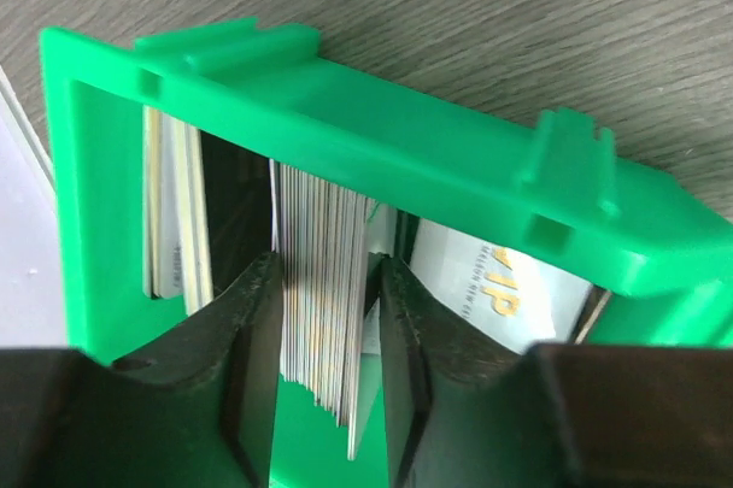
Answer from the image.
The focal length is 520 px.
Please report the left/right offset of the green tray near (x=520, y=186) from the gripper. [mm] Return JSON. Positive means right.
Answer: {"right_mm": 35}
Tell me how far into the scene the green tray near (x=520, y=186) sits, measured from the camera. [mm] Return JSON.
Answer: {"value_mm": 93}
